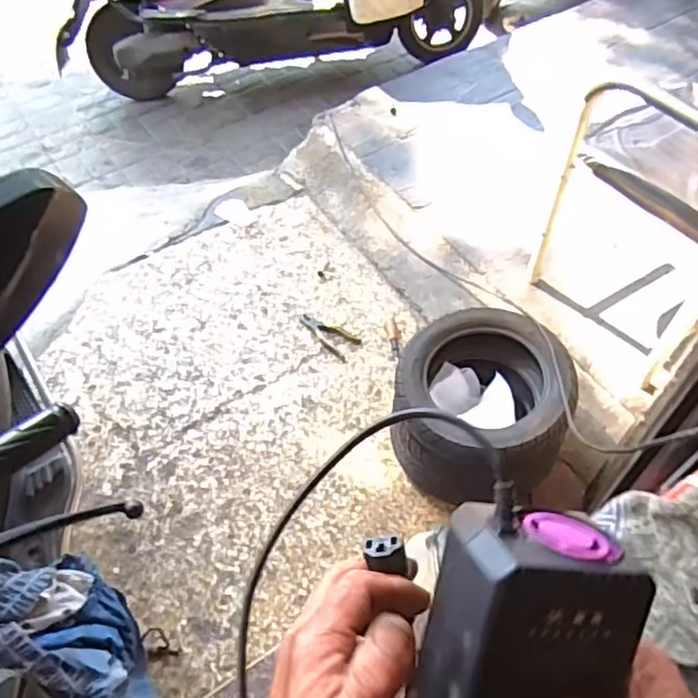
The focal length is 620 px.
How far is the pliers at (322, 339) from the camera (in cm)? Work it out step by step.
Opposite edges: (300, 317), (361, 343)
True size across the line of sight ≈ 18.0 cm
Apparent size = √((361 − 300)² + (343 − 317)²) = 66 px
Depth = focal length × true size ÷ apparent size = 620 × 18.0 ÷ 66 = 169.1 cm
